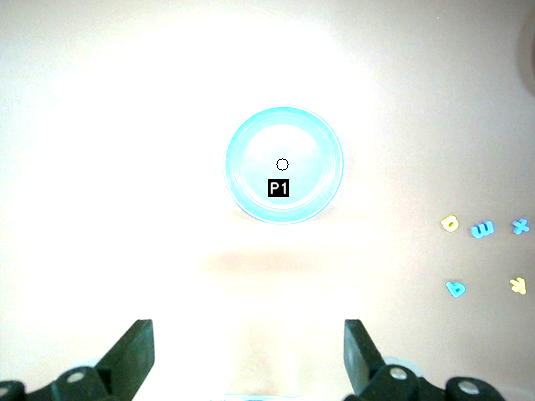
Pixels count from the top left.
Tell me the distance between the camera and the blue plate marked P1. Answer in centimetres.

55.5cm

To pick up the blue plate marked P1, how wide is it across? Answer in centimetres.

19.9cm

